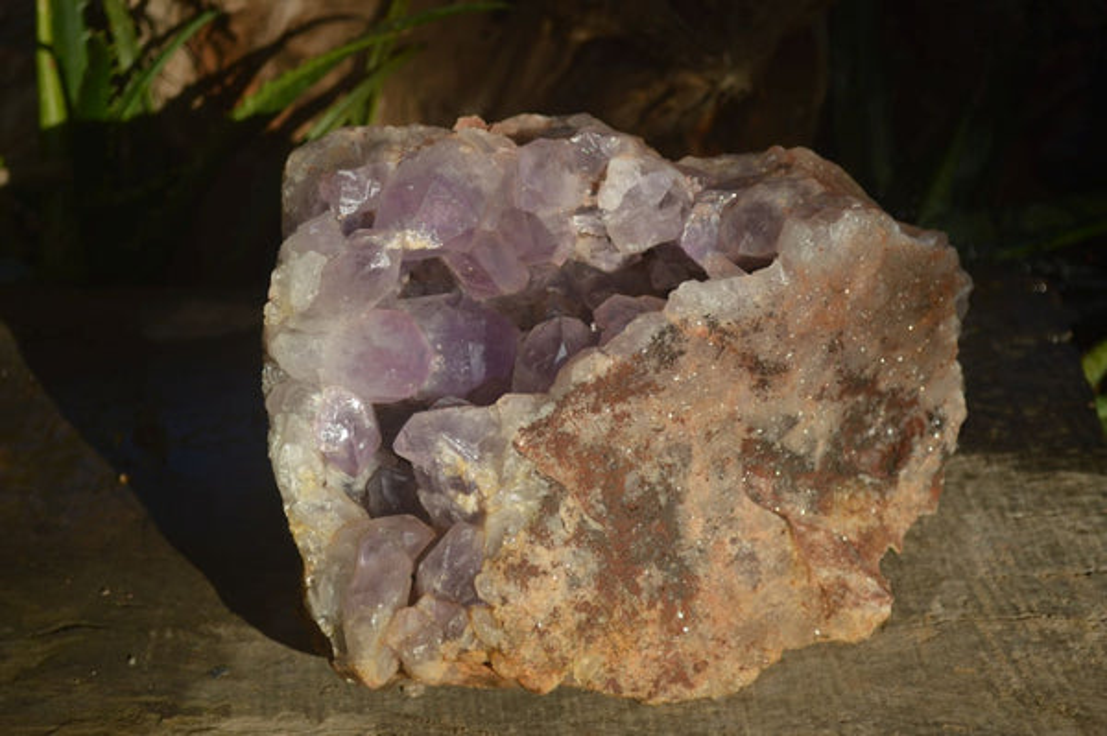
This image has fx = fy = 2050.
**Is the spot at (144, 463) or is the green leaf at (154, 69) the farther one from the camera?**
The green leaf at (154, 69) is further away.

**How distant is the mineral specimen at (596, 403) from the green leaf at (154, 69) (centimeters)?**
roughly 24.3 centimeters

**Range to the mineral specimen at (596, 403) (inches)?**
Roughly 16.9 inches from the viewpoint.

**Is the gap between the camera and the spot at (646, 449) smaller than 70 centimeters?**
Yep

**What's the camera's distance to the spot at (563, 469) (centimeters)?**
43.0 centimeters, roughly.

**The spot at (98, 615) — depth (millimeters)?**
That's 472 millimeters.

